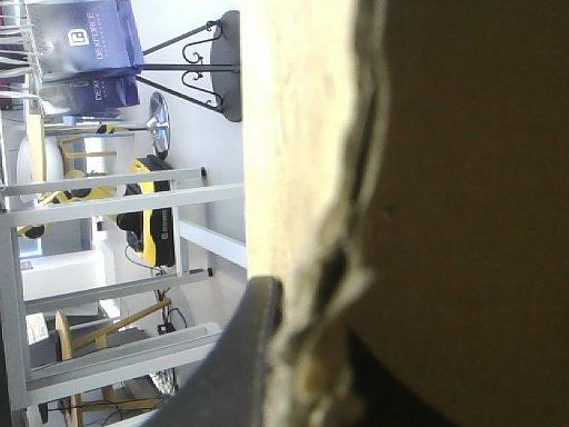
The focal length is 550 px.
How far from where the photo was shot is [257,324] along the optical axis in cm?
9.5

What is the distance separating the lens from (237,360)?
3.34 inches

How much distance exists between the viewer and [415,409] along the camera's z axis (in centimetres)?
7.1

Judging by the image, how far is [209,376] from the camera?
0.266 feet
